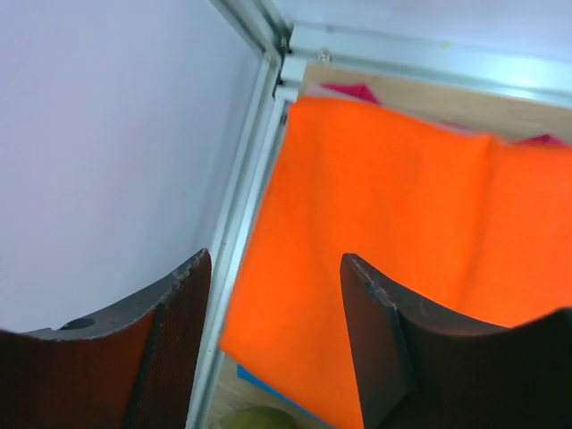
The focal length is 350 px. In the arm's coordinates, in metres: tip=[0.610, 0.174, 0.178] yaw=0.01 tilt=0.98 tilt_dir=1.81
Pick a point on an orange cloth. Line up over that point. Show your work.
Orange cloth: at (461, 218)
Spot straight below the gripper: (319, 252)
Error right in the picture ≈ 0.088 m
Error up in the picture ≈ 0.021 m
Picture right, in the arm's axes = (cos(yaw), sin(yaw)) = (cos(0.01), sin(0.01)) = (1.000, 0.010)
Picture up, in the arm's axes = (-sin(yaw), cos(yaw)) = (-0.010, 1.000)
Move = error right · picture right + error up · picture up = 0.088 · (1.000, 0.010) + 0.021 · (-0.010, 1.000) = (0.088, 0.022) m
Goal = tip + move = (0.610, 0.174) + (0.088, 0.022) = (0.698, 0.196) m
Length of the move = √(0.088² + 0.022²) = 0.091 m
Lined up already (within 0.02 m)? 0.091 ≥ 0.02, so no
